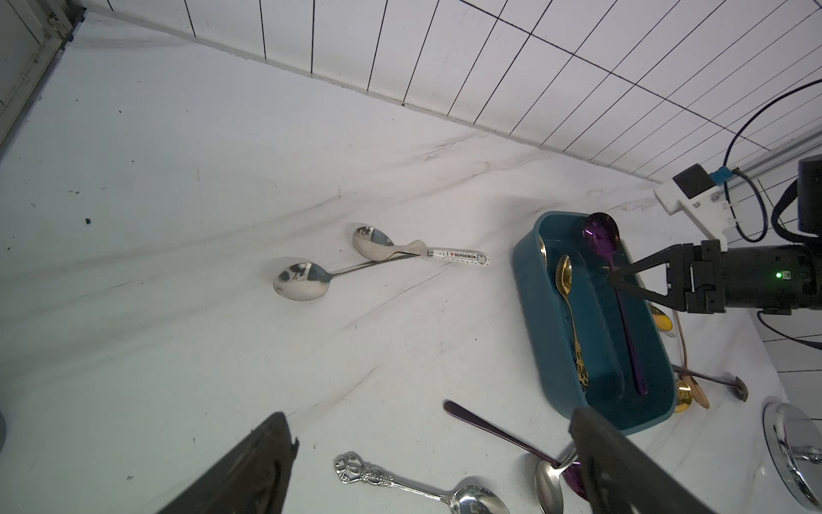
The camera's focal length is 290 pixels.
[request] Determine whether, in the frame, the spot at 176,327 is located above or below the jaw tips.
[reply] above
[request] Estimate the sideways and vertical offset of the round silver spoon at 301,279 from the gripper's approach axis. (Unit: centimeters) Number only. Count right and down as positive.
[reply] (-11.6, 5.0)
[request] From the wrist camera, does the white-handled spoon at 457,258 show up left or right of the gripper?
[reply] right
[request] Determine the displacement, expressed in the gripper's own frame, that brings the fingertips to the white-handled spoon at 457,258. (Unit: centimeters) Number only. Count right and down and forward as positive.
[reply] (4.0, 7.4, 25.8)
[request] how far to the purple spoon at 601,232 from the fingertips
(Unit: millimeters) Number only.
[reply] 363
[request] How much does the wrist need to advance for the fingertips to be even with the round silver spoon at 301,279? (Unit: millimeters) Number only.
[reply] 169
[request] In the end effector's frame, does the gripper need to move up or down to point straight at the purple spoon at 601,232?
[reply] down
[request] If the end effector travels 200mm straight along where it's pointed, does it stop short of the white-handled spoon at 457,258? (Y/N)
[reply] Y
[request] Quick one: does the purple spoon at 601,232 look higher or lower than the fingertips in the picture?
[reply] higher
